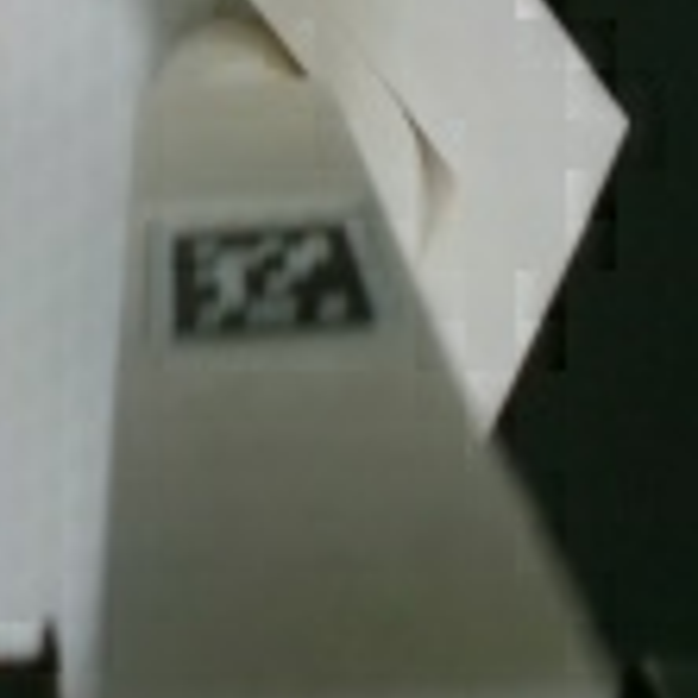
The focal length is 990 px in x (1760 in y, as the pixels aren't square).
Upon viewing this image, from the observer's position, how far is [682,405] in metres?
0.21

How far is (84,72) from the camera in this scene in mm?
173

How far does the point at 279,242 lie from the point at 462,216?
69mm

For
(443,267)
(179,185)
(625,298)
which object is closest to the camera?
(179,185)

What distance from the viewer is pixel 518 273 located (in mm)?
168

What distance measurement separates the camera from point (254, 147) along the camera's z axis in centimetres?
12.0

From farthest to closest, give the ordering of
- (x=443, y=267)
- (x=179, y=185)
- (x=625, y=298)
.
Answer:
(x=625, y=298) → (x=443, y=267) → (x=179, y=185)

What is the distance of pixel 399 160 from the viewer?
6.28 inches

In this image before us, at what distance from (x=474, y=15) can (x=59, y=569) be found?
99 mm

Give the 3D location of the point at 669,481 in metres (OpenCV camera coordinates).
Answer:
(0.063, 0.014, 0.211)

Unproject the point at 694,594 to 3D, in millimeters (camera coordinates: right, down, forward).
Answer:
(70, 28, 217)

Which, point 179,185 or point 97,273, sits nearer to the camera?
point 179,185

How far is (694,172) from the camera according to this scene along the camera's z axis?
199 millimetres

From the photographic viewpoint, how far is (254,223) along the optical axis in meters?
0.10

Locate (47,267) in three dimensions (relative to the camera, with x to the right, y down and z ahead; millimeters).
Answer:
(-56, -8, 179)

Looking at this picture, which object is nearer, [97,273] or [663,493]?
[97,273]

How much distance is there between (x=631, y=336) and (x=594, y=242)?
14 mm

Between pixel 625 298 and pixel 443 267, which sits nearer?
pixel 443 267

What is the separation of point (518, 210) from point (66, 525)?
0.300ft

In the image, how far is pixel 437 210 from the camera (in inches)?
6.48

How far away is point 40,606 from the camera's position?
0.19 metres

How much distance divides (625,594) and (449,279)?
7.0 cm
